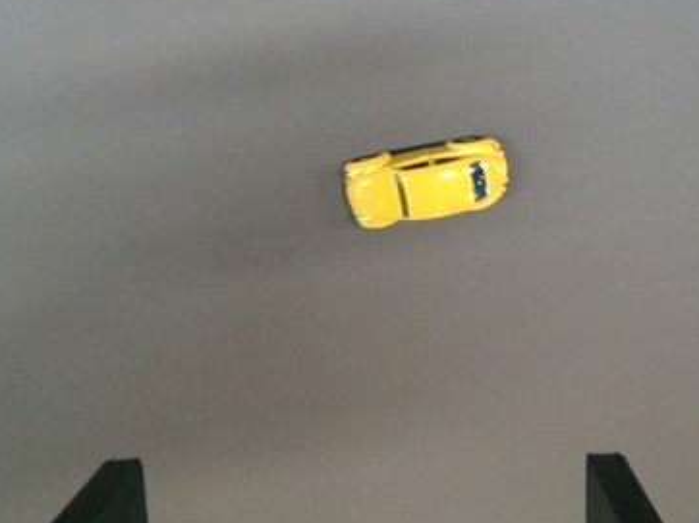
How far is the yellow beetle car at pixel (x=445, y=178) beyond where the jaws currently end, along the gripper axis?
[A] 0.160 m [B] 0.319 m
[B] 0.319 m
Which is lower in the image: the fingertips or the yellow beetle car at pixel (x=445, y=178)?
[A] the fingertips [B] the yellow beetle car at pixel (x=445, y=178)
[A] the fingertips
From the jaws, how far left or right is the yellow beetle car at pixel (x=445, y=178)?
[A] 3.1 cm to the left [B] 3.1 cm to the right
[B] 3.1 cm to the right
